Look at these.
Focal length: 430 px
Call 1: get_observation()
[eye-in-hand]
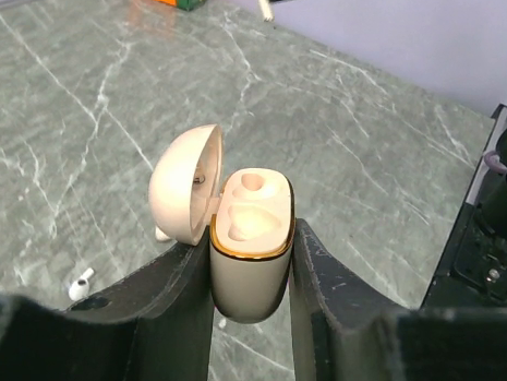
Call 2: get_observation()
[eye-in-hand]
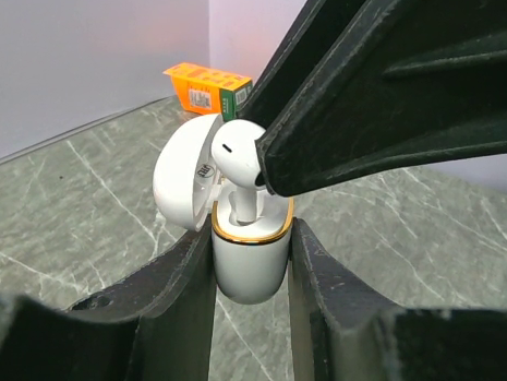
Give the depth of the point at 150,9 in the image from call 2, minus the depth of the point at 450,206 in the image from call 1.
0.314 m

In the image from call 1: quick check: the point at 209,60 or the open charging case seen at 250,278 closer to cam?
the open charging case seen at 250,278

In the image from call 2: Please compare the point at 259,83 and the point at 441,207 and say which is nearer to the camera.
the point at 259,83

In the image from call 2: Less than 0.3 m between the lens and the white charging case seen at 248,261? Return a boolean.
true

